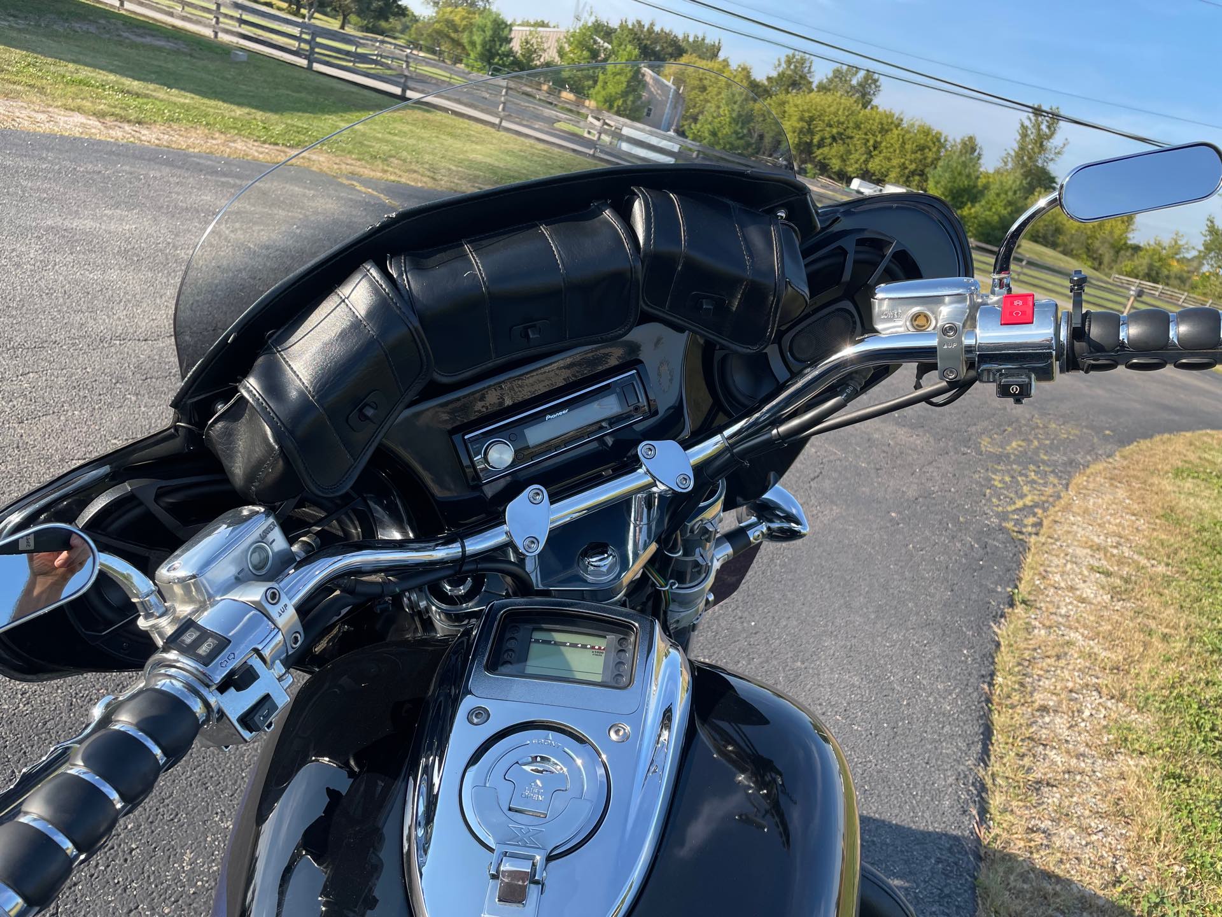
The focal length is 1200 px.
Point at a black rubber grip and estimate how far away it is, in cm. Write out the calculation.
Location: (75, 810)
Edge pixels: (37, 789), (111, 830)
Apparent size = √((111 − 37)² + (830 − 789)²) = 85 px
Real size ≈ 4.7 cm
Distance from the camera = focal length × real size ÷ apparent size = 1200 × 4.7 ÷ 85 = 66.4 cm
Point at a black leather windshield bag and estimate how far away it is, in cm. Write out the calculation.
Location: (523, 290)
Edge pixels: (418, 314), (638, 263)
Apparent size = √((638 − 418)² + (314 − 263)²) = 226 px
Real size ≈ 18.3 cm
Distance from the camera = focal length × real size ÷ apparent size = 1200 × 18.3 ÷ 226 = 97.2 cm
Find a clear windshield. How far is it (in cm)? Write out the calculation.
Location: (462, 162)
Edge pixels: (193, 255), (746, 88)
Apparent size = √((746 − 193)² + (255 − 88)²) = 578 px
Real size ≈ 55.2 cm
Distance from the camera = focal length × real size ÷ apparent size = 1200 × 55.2 ÷ 578 = 114.6 cm
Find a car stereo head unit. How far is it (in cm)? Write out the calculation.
Location: (555, 426)
Edge pixels: (467, 460), (645, 391)
Apparent size = √((645 − 467)² + (460 − 391)²) = 191 px
Real size ≈ 17.4 cm
Distance from the camera = focal length × real size ÷ apparent size = 1200 × 17.4 ÷ 191 = 109.3 cm
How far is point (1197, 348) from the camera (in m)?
0.925
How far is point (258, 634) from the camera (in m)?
0.793
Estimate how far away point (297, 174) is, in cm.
106.8
